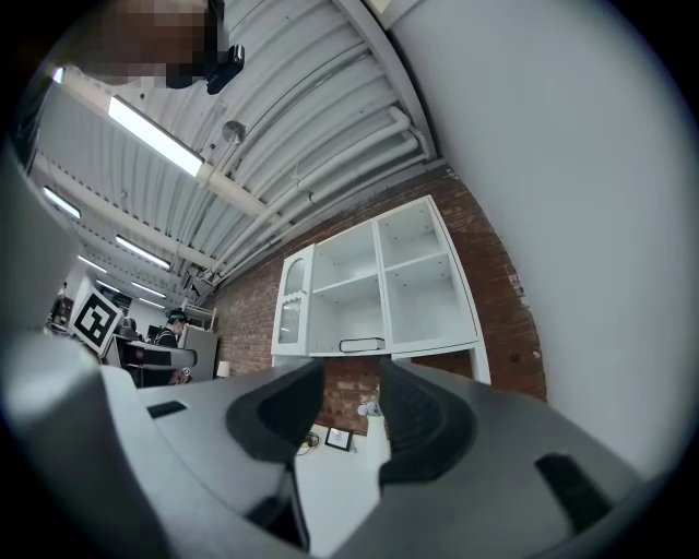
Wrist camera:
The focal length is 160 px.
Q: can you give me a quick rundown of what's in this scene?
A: it's a fisheye view past a gripper's dark fingers, looking at a white cabinet unit with open shelves against a brick wall. a white surface below holds a few small things, including a framed item and some flowers. overhead there's a white ribbed ceiling with pipes and long lights, and off to the left there's a work area with someone in it.
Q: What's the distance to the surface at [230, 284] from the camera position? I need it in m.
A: Around 2.81 meters.
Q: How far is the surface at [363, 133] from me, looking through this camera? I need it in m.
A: It's about 1.18 meters away.
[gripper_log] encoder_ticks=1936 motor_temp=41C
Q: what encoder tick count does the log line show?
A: the log line shows 1936 encoder ticks.
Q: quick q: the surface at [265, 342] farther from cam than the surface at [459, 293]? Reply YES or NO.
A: YES
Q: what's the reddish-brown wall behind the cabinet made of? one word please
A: brick
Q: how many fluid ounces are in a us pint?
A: 16 fluid ounces
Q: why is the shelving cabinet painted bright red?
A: it isn't, the cabinet is white
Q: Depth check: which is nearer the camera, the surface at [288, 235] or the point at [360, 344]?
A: The point at [360, 344] is in front.
